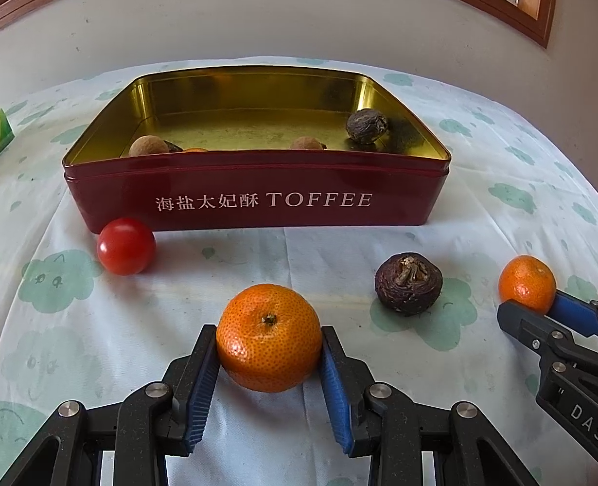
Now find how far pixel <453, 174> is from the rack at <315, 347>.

can't see any rack

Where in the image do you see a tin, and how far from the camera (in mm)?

<256, 203>, 161 mm

